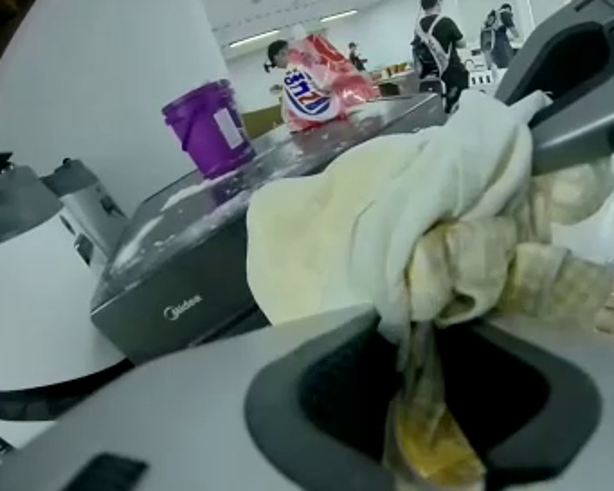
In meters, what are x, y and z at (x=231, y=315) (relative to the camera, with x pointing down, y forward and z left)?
(0.081, 0.338, 0.088)

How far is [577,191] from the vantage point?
0.245 feet

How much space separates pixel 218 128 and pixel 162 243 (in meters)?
0.306

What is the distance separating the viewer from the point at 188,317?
0.321m

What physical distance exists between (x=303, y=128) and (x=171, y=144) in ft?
3.832

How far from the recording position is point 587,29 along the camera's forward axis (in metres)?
0.053

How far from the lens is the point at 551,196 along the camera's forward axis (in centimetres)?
8.7

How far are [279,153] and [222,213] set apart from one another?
18.3cm

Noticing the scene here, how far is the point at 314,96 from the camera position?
492 millimetres

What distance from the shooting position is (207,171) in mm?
603

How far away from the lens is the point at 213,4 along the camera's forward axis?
2.886m

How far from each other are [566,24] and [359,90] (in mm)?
437

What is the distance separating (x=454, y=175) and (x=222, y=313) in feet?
1.008

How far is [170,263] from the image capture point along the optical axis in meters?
0.299

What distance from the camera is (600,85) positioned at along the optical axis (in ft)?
0.166

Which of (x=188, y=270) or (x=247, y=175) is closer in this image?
(x=188, y=270)

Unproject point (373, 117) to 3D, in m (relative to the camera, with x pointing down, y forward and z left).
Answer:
(-0.213, 0.412, -0.103)

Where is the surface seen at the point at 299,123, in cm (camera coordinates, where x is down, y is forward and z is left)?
(-25.6, 55.4, 2.7)

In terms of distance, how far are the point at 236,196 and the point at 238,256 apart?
9.0 centimetres
